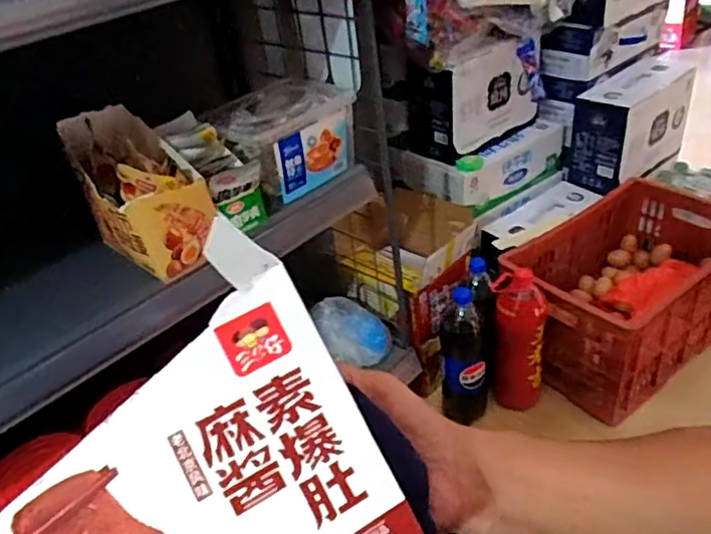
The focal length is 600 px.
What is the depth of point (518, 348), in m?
1.095
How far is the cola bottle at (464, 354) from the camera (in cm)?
111.3
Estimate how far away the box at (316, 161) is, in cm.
89.9
